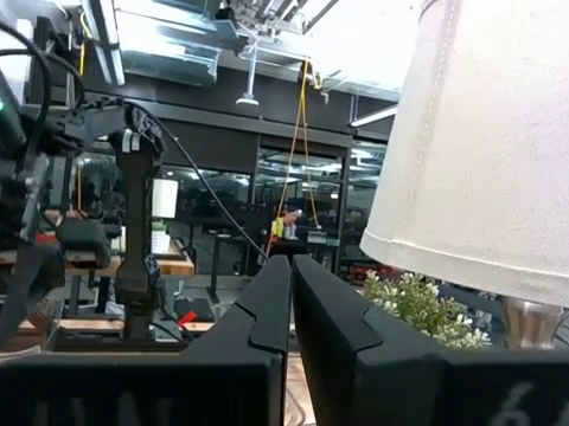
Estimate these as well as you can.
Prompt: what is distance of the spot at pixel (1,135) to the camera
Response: 31.7 cm

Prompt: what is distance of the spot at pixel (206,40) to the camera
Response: 443.9 cm

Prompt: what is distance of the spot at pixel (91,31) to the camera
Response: 420.9 cm

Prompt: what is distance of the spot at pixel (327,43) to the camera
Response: 457.4 cm

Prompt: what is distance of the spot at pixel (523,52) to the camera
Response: 22.4 cm

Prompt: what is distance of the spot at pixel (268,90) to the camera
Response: 536.8 cm

